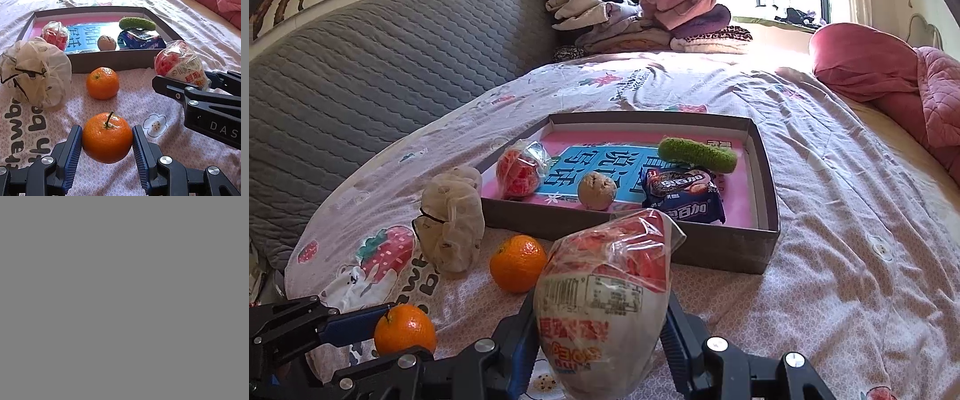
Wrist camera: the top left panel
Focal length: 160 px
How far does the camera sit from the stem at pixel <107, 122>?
Depth: 0.110 m.

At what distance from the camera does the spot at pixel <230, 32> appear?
Depth: 0.485 m.

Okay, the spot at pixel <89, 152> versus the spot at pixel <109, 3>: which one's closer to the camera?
Looks like the spot at pixel <89, 152>.

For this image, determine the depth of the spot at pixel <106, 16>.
Maybe 0.378 m.

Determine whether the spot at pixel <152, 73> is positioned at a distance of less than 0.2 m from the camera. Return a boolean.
False

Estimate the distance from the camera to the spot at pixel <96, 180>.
It's 0.137 m away.

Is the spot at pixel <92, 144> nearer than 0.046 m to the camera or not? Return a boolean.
False

